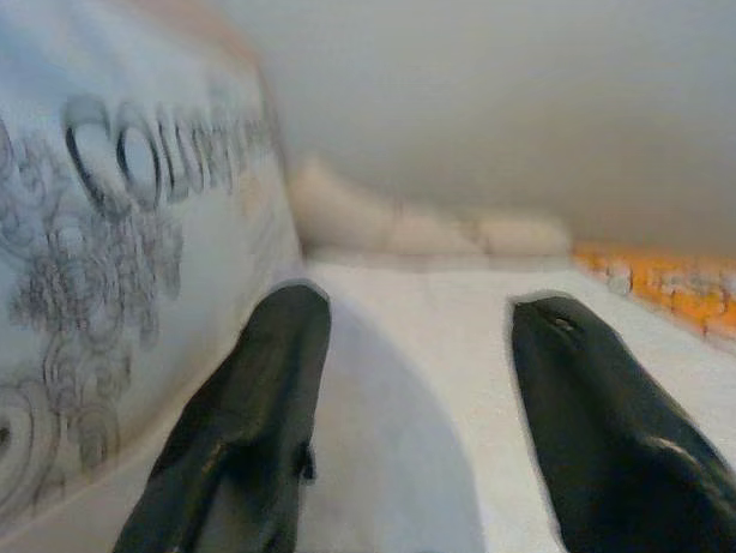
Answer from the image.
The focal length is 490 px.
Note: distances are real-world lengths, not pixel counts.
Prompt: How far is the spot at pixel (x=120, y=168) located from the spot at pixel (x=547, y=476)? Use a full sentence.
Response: The spot at pixel (x=120, y=168) and the spot at pixel (x=547, y=476) are 25.9 centimetres apart.

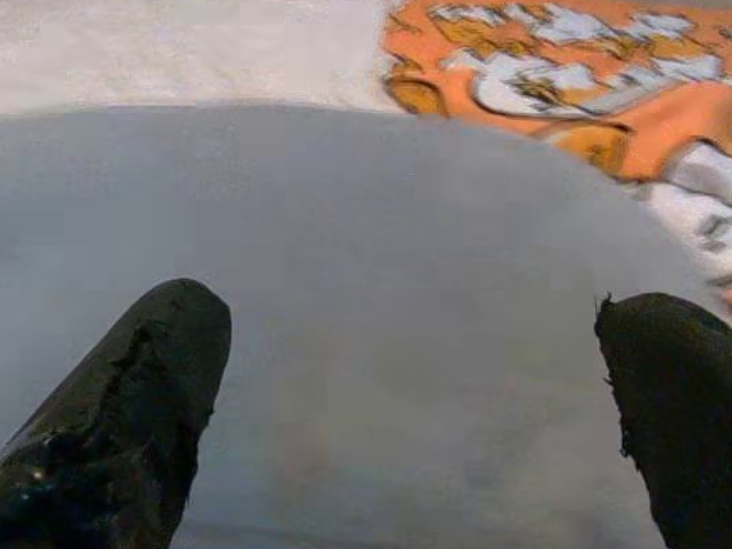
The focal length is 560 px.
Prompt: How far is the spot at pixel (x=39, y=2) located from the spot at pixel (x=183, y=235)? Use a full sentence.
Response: The spot at pixel (x=39, y=2) and the spot at pixel (x=183, y=235) are 98.2 centimetres apart.

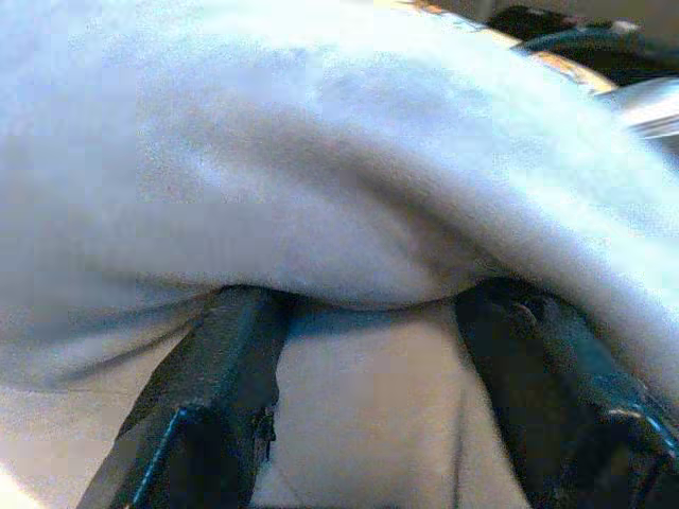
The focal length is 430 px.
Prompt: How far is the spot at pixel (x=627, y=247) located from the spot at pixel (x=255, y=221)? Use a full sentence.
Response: The spot at pixel (x=627, y=247) and the spot at pixel (x=255, y=221) are 6.1 centimetres apart.

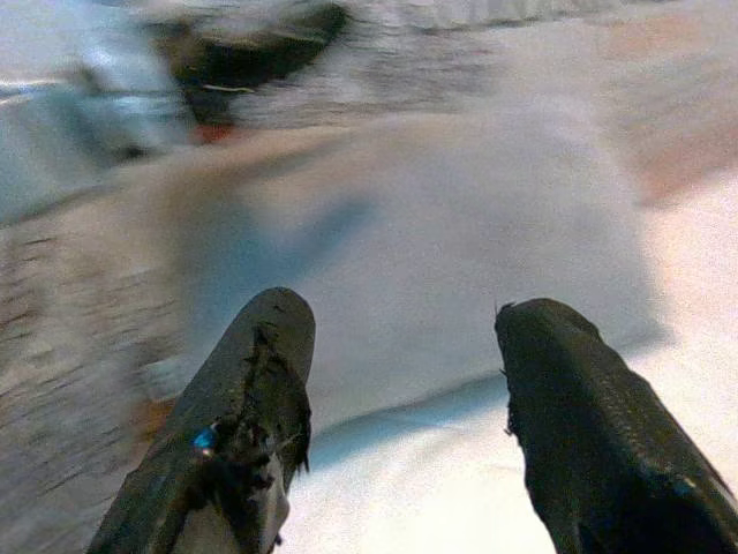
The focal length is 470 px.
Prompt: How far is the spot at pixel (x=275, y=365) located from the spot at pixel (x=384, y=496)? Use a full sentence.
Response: The spot at pixel (x=275, y=365) and the spot at pixel (x=384, y=496) are 28.2 centimetres apart.

